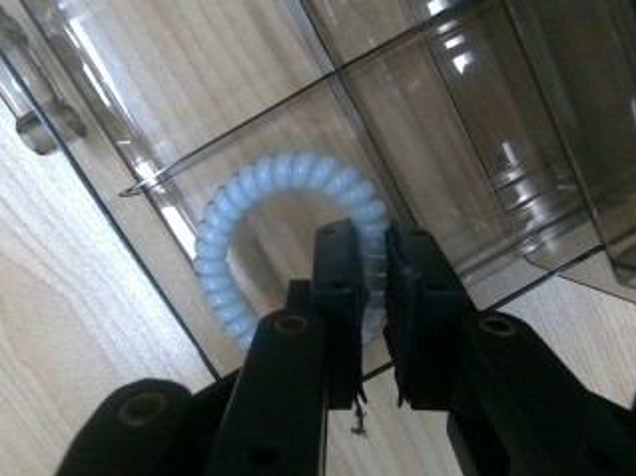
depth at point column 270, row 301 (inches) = 5.5
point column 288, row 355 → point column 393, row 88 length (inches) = 3.7
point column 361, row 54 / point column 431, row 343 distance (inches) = 3.5
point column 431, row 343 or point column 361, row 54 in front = point column 431, row 343
